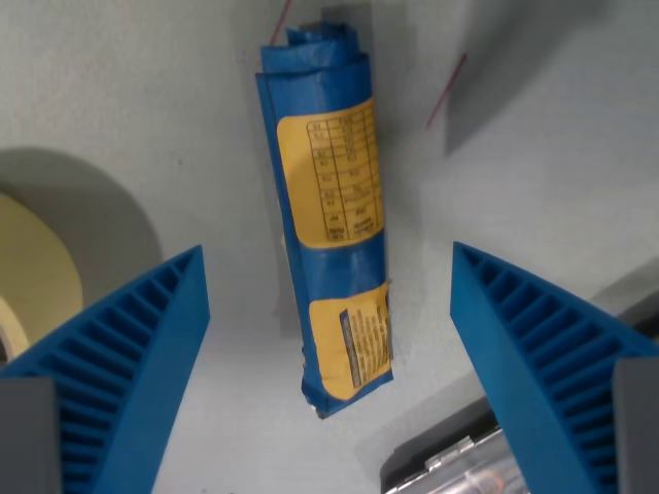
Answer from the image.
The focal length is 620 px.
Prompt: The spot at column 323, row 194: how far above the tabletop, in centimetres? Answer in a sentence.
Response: Its height is 3.0 centimetres.

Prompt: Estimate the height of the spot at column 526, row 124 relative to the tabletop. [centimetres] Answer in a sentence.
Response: Its height is 0.0 centimetres.

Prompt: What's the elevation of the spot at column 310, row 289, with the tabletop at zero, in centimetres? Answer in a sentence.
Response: Its height is 2.6 centimetres.

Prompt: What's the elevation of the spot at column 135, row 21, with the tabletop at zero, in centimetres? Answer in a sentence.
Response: Its height is 0.0 centimetres.

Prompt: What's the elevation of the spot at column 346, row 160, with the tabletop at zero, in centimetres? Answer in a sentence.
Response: It's 3.0 centimetres up.

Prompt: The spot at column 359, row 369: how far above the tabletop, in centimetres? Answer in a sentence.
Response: Its height is 2.7 centimetres.

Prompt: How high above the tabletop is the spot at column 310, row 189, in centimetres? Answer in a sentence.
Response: Its height is 2.9 centimetres.

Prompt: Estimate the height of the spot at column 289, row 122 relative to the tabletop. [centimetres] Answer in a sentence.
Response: Its height is 2.6 centimetres.

